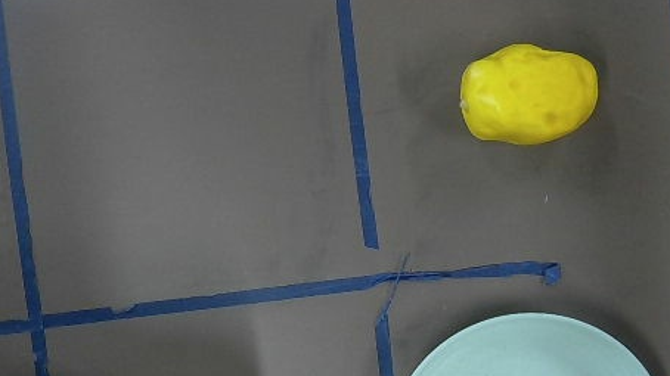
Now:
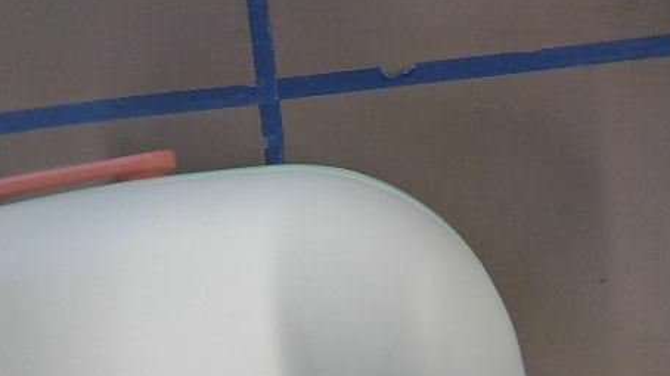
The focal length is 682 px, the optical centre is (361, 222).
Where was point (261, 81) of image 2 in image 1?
[32, 316]
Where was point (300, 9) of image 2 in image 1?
[56, 270]
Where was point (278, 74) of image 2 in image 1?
[42, 312]
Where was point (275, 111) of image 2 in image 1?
[41, 336]
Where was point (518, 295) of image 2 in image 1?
out of view
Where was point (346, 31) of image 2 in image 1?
[87, 284]
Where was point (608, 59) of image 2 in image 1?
[262, 300]
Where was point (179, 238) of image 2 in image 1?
out of view
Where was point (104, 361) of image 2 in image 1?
out of view
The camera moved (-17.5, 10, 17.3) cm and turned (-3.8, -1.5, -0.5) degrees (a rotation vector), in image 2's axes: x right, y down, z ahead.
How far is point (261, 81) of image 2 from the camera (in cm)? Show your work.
In image 1: (32, 316)
Lens distortion: small
With the camera's turn undone = (32, 316) rotated by (3.8, 1.5, 0.5) degrees = (55, 267)
Parallax in x = 55 − 261 = -206 px
Pixels from centre = 55 − 361 = -306 px
Depth = (focal length × move right − pixels from centre × move ahead) ÷ parallax = (682 × (-17.5) − (-306) × 17.3) ÷ (-206) = (-11935 − (-5293.8)) ÷ (-206) = -6641.2 ÷ (-206) = 32.2 cm
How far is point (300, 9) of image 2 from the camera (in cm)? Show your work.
In image 1: (56, 270)
Lens distortion: small
With the camera's turn undone = (56, 270) rotated by (3.8, 1.5, 0.5) degrees = (78, 222)
Parallax in x = 78 − 300 = -222 px
Pixels from centre = 78 − 361 = -283 px
Depth = (focal length × move right − pixels from centre × move ahead) ÷ parallax = (682 × (-17.5) − (-283) × 17.3) ÷ (-222) = (-11935 − (-4895.9)) ÷ (-222) = -7039.1 ÷ (-222) = 31.7 cm
